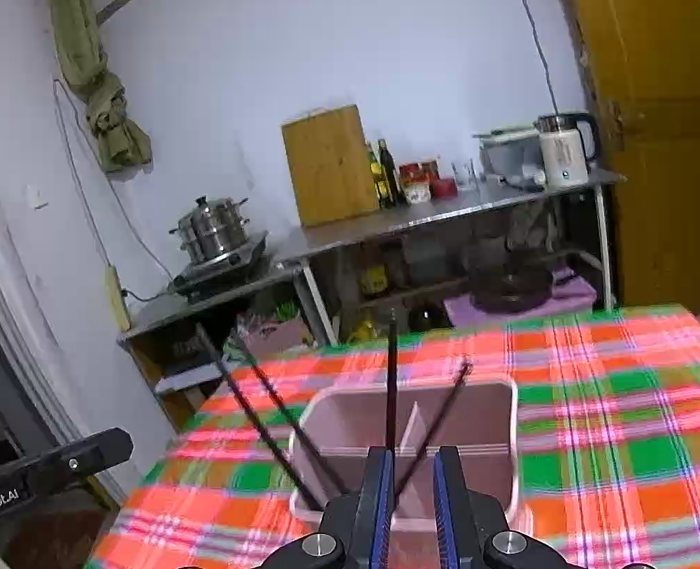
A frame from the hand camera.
Of the point at (x=536, y=63) and the point at (x=171, y=470), the one farther from the camera is the point at (x=536, y=63).
The point at (x=246, y=112) appears at a camera distance of 1.65m.
The distance between the lens and the point at (x=456, y=283) is 1.65m.
The depth of the point at (x=530, y=214) is 1.56m.
Looking through the camera, the point at (x=384, y=154) is about 1.65m away.
The direct distance between the point at (x=246, y=112) and the point at (x=456, y=283) works out to 1.11m.
Relative to the camera, the point at (x=622, y=486) sits at a depth of 0.27m.
